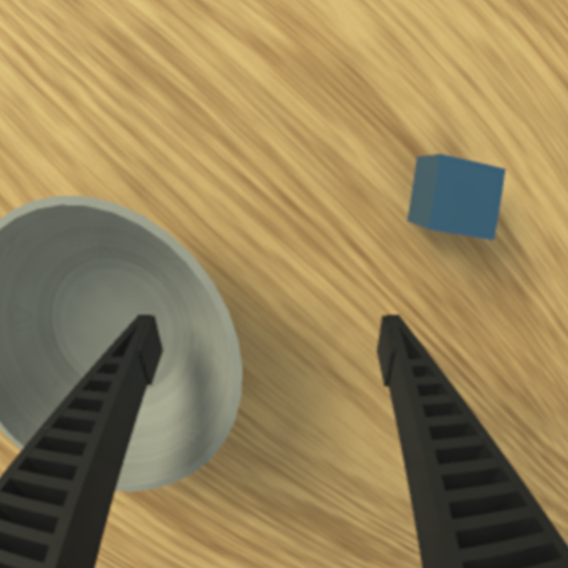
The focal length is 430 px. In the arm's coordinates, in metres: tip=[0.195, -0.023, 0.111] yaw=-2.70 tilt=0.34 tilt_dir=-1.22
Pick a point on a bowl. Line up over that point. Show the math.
Bowl: pixel (76, 305)
Going straight down, the gripper lands at: (268, 315)
Gap right in the image ≈ -0.084 m
Gap up in the image ≈ 0.005 m
Image right, in the arm's axes = (cos(yaw), sin(yaw)) = (cos(-2.70), sin(-2.70)) = (-0.904, -0.427)
Image up, in the arm's axes = (-sin(yaw), cos(yaw)) = (0.427, -0.904)
Move = gap right × image right + gap up × image up = -0.084 × (-0.904, -0.427) + 0.005 × (0.427, -0.904) = (0.078, 0.031) m
Target = tip + move = (0.195, -0.023) + (0.078, 0.031) = (0.273, 0.008) m
Length of the move = √(0.078² + 0.031²) = 0.084 m
Lined up before moving (within 0.02 m)? 0.084 ≥ 0.02, so no
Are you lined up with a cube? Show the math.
Cube: pixel (456, 196)
Going straight down, the gripper lands at: (268, 315)
Gap right in the image ≈ 0.066 m
Gap up in the image ≈ 0.050 m
Image right, in the arm's axes = (cos(yaw), sin(yaw)) = (cos(-2.70), sin(-2.70)) = (-0.904, -0.427)
Image up, in the arm's axes = (-sin(yaw), cos(yaw)) = (0.427, -0.904)
Move = gap right × image right + gap up × image up = 0.066 × (-0.904, -0.427) + 0.050 × (0.427, -0.904) = (-0.038, -0.073) m
Target = tip + move = (0.195, -0.023) + (-0.038, -0.073) = (0.157, -0.096) m
Length of the move = √((-0.038)² + (-0.073)²) = 0.082 m
Lined up (within 0.02 m)? 0.082 ≥ 0.02, so no
